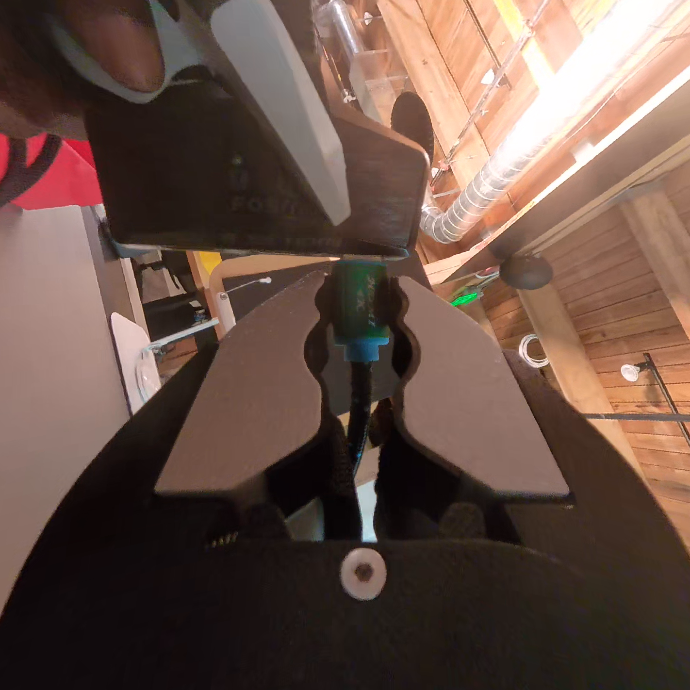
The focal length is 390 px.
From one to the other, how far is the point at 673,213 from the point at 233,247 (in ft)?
9.868

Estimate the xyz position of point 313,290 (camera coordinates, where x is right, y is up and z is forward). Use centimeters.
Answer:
(-0.9, 1.7, 11.5)

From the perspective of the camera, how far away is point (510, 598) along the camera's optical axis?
51 millimetres

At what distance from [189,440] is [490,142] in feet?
13.681

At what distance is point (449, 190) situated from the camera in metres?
3.885

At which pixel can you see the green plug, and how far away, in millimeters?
(358, 307), 125 millimeters

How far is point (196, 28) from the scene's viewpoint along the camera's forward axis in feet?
0.269

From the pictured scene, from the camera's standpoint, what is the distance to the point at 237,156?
0.108m

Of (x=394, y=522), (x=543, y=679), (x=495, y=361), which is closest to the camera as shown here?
(x=543, y=679)

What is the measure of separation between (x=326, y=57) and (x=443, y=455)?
215.02 inches

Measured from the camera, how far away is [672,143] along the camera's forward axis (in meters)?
1.663

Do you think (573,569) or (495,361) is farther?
(495,361)

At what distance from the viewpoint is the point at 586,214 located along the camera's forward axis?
252.0 centimetres

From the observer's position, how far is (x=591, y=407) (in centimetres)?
327.7

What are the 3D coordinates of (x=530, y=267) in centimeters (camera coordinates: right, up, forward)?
(144.0, 63.3, 292.3)

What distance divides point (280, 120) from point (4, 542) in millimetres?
351

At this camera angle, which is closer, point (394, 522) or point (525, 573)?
point (525, 573)

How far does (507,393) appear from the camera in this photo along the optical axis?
0.268 ft
